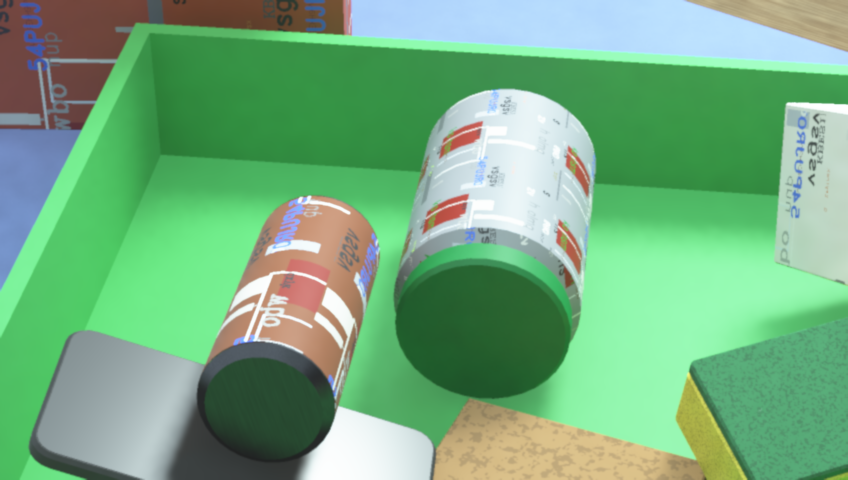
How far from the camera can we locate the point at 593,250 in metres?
0.964

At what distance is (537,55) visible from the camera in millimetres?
975

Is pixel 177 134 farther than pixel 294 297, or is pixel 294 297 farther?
pixel 177 134

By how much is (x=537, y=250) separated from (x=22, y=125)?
13.72 inches

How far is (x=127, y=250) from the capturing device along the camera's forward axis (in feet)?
3.166

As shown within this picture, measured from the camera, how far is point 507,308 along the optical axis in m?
0.835

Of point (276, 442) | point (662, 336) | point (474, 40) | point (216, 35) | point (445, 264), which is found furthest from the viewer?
point (474, 40)

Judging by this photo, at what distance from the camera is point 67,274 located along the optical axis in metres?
0.879

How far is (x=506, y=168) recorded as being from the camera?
0.875 m

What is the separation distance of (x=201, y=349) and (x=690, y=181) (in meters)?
0.268

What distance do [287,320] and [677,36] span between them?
45.9 centimetres

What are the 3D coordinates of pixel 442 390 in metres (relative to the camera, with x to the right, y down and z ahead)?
(0.008, 0.066, 0.877)

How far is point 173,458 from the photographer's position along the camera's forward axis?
0.751 metres

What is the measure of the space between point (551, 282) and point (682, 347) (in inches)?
3.90

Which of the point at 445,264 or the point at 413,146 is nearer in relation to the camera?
the point at 445,264

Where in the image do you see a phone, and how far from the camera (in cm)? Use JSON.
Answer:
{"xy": [166, 436], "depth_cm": 75.9}

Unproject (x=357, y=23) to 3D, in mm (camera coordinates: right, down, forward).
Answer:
(-39, -125, 1156)

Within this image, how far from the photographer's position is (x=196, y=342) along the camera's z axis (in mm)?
906
